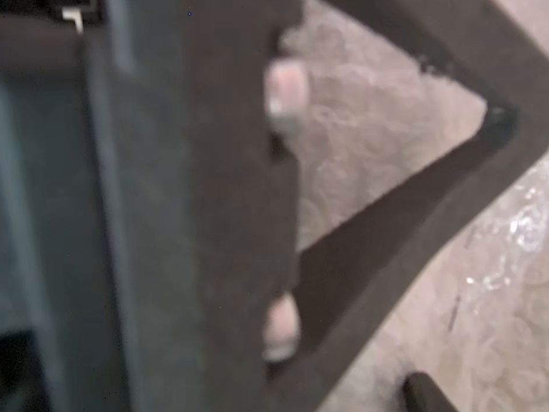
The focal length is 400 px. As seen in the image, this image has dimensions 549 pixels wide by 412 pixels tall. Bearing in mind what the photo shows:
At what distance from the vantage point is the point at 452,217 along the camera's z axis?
66 mm

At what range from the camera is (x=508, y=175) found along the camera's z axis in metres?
0.07

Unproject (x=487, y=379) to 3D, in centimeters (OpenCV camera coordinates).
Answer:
(6.1, 4.6, 11.3)

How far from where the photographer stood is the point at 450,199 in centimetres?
6.4

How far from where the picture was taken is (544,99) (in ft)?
0.24

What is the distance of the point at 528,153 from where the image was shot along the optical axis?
0.07 meters

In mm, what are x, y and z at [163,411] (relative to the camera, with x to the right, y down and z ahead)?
(-11, 19, 42)

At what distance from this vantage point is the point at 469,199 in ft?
0.22

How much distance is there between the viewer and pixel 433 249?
0.06 metres

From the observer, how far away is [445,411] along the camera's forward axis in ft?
0.27

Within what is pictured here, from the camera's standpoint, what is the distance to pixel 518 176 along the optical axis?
7.5 centimetres
